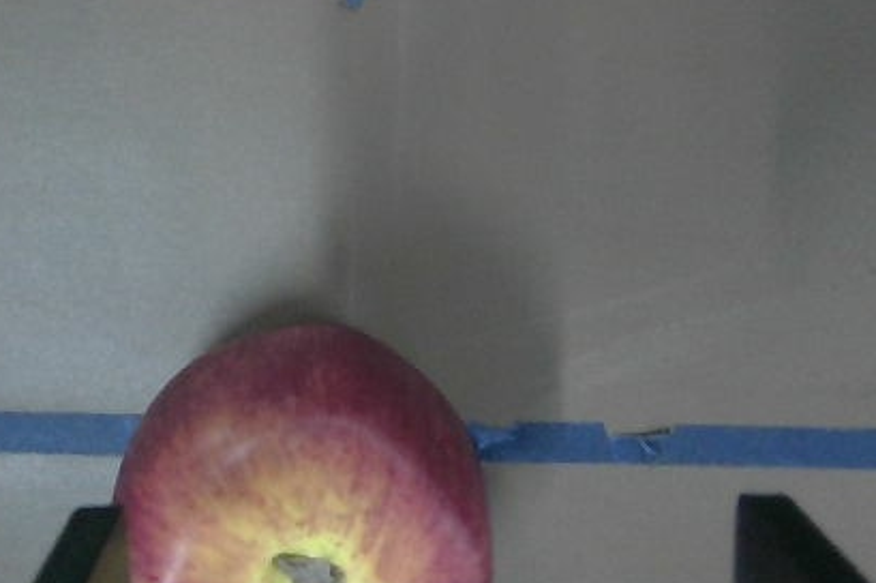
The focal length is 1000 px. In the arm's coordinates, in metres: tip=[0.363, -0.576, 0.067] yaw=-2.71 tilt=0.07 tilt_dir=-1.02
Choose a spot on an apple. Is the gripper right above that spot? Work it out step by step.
Apple: at (300, 485)
Spot straight below the gripper: (421, 502)
Offset right in the picture ≈ -0.020 m
Offset up in the picture ≈ 0.004 m
Picture right, in the arm's axes = (cos(yaw), sin(yaw)) = (cos(-2.71), sin(-2.71)) = (-0.908, -0.418)
Picture up, in the arm's axes = (-sin(yaw), cos(yaw)) = (0.418, -0.908)
Move = offset right × picture right + offset up × picture up = -0.020 × (-0.908, -0.418) + 0.004 × (0.418, -0.908) = (0.020, 0.005) m
Target = tip + move = (0.363, -0.576) + (0.020, 0.005) = (0.383, -0.571) m
Distance to move = √(0.020² + 0.005²) = 0.021 m
Lined up (within 0.02 m)? 0.021 ≥ 0.02, so no
